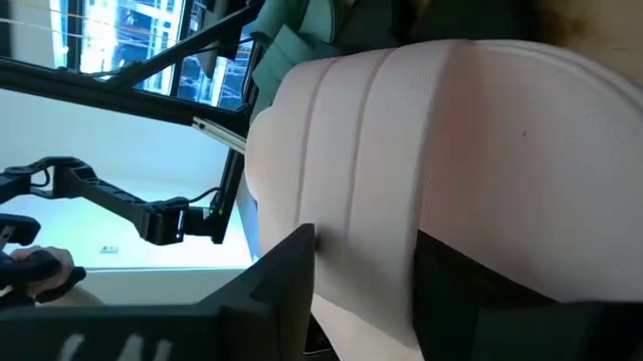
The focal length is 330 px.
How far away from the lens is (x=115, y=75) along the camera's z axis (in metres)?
0.494

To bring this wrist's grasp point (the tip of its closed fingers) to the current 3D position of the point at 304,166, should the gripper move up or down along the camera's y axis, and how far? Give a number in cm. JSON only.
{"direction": "up", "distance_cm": 2.4}

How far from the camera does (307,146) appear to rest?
11.4cm

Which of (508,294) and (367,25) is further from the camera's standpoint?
(367,25)

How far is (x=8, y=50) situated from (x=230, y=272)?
2.521 metres

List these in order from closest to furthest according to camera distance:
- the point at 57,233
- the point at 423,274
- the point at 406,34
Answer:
1. the point at 423,274
2. the point at 406,34
3. the point at 57,233

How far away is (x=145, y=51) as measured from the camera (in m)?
2.930

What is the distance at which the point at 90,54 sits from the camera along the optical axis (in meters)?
2.788

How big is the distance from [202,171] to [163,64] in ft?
10.206

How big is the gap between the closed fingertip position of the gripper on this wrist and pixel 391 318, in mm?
27

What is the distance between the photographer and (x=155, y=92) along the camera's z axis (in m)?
0.531

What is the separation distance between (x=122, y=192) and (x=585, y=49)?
30.08 inches

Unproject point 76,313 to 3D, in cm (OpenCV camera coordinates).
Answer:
(-2.7, 1.5, 3.6)

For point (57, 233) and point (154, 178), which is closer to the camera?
point (57, 233)

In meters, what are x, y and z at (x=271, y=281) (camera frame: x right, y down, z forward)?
(-0.011, 0.020, 0.067)

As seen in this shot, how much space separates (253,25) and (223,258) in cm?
276.5

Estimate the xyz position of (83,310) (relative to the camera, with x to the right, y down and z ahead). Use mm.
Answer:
(-27, 14, 36)

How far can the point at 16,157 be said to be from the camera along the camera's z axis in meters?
2.785

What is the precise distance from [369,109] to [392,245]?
39mm

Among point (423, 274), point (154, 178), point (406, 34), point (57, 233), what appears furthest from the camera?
point (154, 178)

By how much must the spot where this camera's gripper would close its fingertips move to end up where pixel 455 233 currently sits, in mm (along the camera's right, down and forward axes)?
(35, 0, 6)

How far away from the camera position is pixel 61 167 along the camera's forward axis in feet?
2.192

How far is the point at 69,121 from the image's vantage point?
2859mm

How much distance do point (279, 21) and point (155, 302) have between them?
111.86 inches

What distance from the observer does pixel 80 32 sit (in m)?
2.709

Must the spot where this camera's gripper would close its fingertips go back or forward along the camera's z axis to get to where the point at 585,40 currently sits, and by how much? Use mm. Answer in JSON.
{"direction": "forward", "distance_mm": 41}

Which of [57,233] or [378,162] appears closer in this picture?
[378,162]
